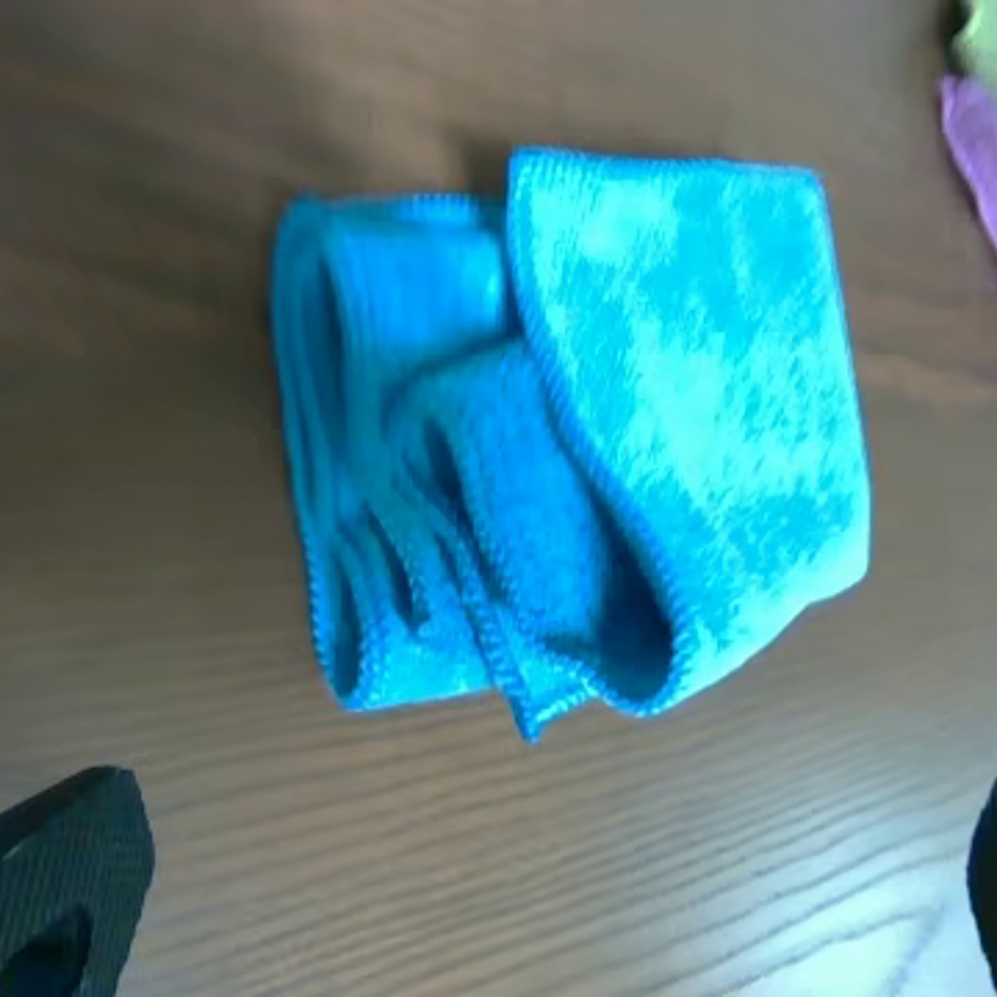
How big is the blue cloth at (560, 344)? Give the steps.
Real span ≈ 11.8 cm
Edges: (532, 150), (612, 703)
Span in the image = √((612 − 532)² + (703 − 150)²) = 559 px
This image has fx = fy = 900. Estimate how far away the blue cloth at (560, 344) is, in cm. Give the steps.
Distance = focal length × real span / span in the image = 900 × 11.8 / 559 = 19.0 cm
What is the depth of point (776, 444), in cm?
22.9
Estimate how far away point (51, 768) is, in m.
0.149
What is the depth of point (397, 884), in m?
0.186
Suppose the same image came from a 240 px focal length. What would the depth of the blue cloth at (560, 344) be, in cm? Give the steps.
Distance = focal length × real span / span in the image = 240 × 11.8 / 559 = 5.1 cm
